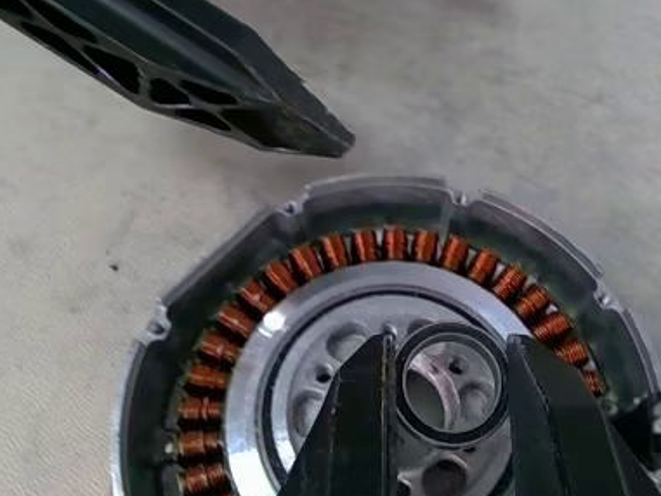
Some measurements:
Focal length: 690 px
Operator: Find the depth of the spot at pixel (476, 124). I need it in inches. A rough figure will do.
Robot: Approx. 7 inches
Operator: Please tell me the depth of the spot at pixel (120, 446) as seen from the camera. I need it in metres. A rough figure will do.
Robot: Approx. 0.11 metres
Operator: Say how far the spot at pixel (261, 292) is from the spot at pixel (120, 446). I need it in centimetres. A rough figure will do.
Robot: Approx. 3 centimetres
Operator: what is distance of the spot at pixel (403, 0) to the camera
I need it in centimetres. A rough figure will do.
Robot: Approx. 19 centimetres
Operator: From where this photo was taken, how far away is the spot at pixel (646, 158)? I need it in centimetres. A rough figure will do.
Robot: Approx. 17 centimetres
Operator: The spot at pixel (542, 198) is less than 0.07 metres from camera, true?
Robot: No
